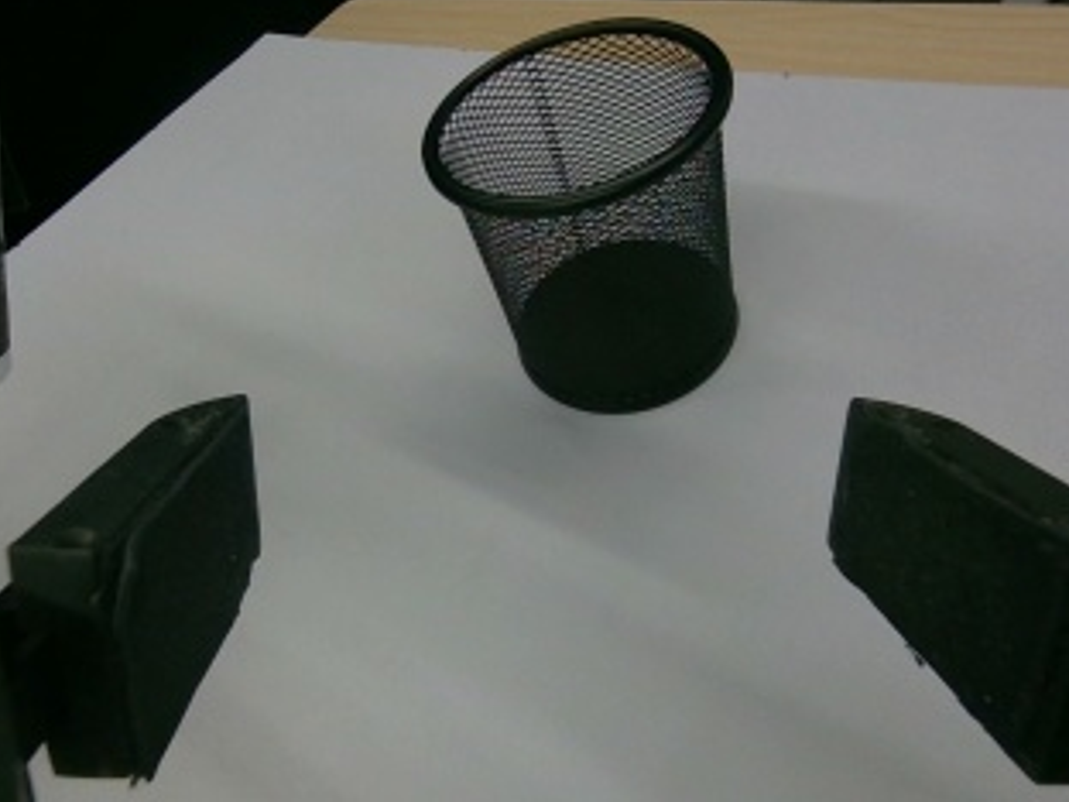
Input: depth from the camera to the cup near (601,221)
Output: Approx. 19.5 cm.
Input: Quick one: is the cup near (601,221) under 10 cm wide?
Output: Yes.
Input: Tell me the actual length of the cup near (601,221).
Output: Approx. 12.7 cm.
